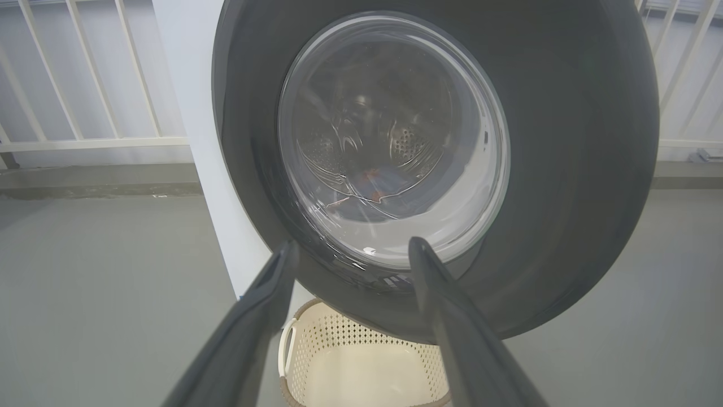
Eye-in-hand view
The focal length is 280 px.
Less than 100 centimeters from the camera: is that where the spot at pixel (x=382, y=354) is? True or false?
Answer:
true
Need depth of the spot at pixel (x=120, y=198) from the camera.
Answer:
113.6 centimeters
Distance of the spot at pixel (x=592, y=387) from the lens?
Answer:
51.9 centimeters
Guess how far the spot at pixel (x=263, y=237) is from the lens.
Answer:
46.9 centimeters
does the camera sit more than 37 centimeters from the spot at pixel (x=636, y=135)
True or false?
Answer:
false
